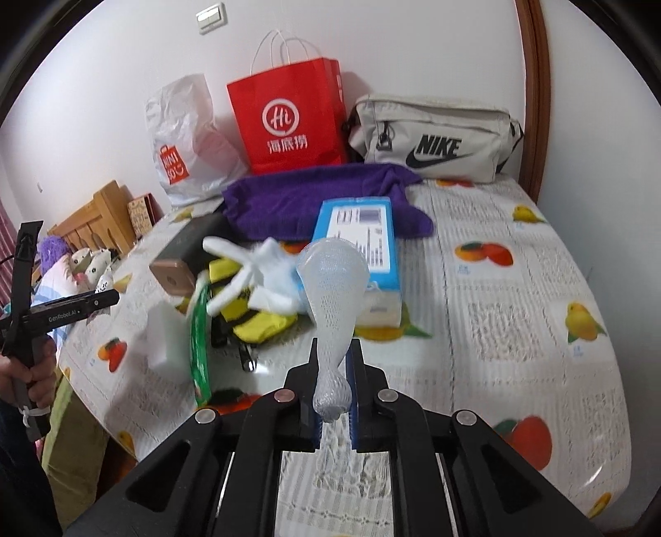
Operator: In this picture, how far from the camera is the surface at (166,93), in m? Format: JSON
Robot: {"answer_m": 0.351}
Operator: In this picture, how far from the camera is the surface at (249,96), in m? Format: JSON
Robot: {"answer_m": 0.425}
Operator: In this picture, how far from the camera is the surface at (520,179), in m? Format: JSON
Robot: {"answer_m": 0.538}
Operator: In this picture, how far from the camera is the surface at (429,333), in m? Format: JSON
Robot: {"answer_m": 0.231}
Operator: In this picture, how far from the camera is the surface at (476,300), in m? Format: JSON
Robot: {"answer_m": 0.248}
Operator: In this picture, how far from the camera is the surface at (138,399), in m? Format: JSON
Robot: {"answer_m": 0.205}
